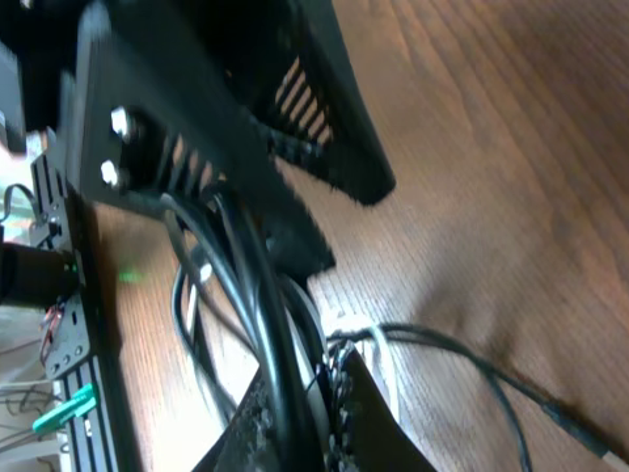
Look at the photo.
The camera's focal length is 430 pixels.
The 3D distance between pixel (494, 264) and pixel (450, 396) comes to 9.0 centimeters.
Pixel (296, 216) lies at a distance from pixel (102, 161) of about 5.1 centimeters.
The camera sees pixel (450, 396) at a depth of 27.2 centimeters.
Checking pixel (380, 344) against pixel (296, 216), the one with less depth is pixel (296, 216).
